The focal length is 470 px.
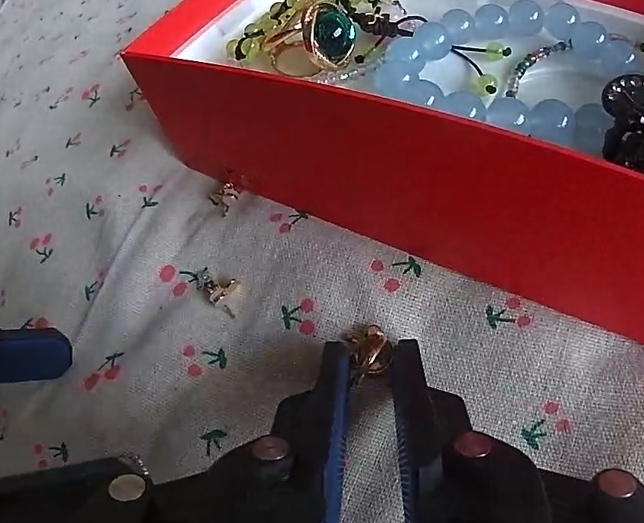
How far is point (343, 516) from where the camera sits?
4.07 inches

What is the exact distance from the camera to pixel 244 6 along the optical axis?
6.46 inches

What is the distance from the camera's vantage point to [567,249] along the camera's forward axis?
0.093 m

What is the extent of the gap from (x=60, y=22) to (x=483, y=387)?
0.407m

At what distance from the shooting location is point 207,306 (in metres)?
0.146

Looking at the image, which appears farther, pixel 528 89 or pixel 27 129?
pixel 27 129

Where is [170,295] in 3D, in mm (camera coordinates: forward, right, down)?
(151, -51, 12)

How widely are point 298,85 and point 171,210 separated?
88 mm

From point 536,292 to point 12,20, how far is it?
2.262 feet

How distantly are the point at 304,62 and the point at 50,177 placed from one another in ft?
0.471

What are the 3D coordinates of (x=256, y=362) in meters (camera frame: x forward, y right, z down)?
(0.133, -0.019, 0.029)

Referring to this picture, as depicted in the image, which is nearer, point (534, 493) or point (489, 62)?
point (534, 493)

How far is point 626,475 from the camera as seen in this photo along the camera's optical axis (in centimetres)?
6.2

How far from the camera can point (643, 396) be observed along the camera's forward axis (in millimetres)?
95

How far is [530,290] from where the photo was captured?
11.4cm

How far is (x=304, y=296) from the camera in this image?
139 mm

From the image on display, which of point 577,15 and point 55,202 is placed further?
point 55,202
